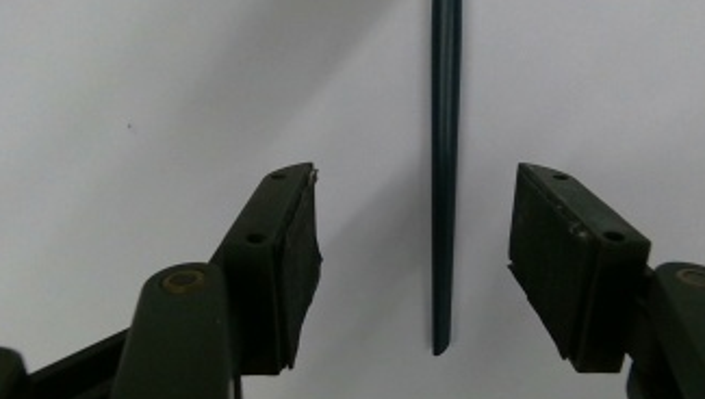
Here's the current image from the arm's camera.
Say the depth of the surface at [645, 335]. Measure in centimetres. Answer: 7 centimetres
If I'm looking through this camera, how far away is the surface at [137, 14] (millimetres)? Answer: 138 millimetres
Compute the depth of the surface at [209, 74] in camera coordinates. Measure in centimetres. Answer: 14 centimetres
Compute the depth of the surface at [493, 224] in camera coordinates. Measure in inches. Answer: 5 inches
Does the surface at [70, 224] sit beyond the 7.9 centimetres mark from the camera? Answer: yes
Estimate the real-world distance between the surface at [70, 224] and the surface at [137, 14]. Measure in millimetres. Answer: 68 millimetres
